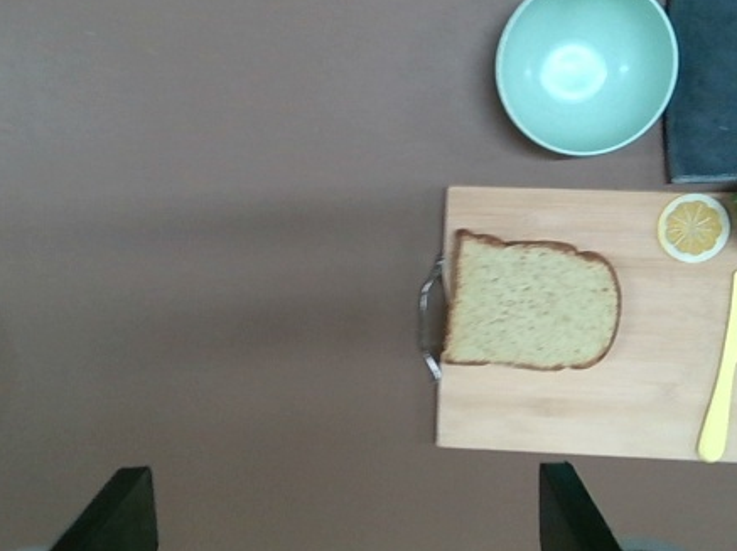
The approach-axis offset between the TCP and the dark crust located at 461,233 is 39.6 cm.
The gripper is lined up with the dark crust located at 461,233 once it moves 7.4 cm right and 1.7 cm up.
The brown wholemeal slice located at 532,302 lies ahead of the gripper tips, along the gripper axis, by 37.5 cm.
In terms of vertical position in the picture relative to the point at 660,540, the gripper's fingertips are further up.
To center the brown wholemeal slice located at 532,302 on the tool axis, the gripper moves 13.1 cm right and 3.9 cm down.
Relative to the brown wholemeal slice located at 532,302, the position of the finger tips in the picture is lower.
